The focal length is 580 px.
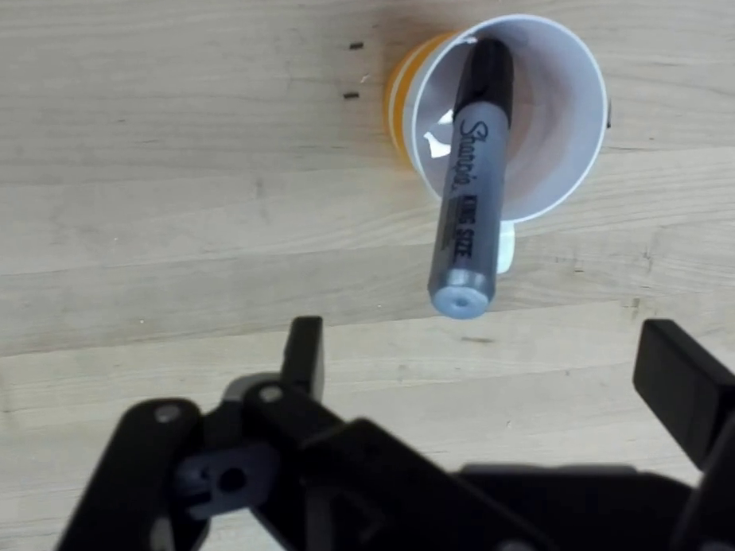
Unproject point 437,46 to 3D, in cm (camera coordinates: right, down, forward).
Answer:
(2.6, -8.4, 21.4)

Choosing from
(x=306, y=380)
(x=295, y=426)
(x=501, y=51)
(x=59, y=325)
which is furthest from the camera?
(x=59, y=325)

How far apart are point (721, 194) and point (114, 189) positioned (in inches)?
12.48

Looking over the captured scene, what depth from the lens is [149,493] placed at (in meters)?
0.087

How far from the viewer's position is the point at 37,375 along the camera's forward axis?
0.980 ft

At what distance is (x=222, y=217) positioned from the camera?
11.25 inches

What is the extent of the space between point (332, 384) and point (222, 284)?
0.083 metres

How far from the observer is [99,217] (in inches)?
10.93

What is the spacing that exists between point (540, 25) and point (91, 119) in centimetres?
19.4

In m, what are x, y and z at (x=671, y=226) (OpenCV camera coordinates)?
(0.169, -0.027, 0.323)

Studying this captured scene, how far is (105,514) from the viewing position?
0.083 metres

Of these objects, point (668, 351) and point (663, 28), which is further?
point (663, 28)

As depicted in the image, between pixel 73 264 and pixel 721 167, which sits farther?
pixel 721 167

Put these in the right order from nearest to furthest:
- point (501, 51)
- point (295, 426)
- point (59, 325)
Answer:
point (295, 426), point (501, 51), point (59, 325)

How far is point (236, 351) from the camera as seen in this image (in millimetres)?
310

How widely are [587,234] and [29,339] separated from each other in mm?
294

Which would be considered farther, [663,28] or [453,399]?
[453,399]

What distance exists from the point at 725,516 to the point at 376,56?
0.790 ft

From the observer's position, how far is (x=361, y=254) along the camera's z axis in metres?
0.302

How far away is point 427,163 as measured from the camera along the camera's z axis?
221 mm

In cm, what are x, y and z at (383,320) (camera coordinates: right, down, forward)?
(0.8, 2.5, 31.7)

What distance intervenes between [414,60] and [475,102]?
31 millimetres

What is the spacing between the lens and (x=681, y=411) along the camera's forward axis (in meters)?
0.138
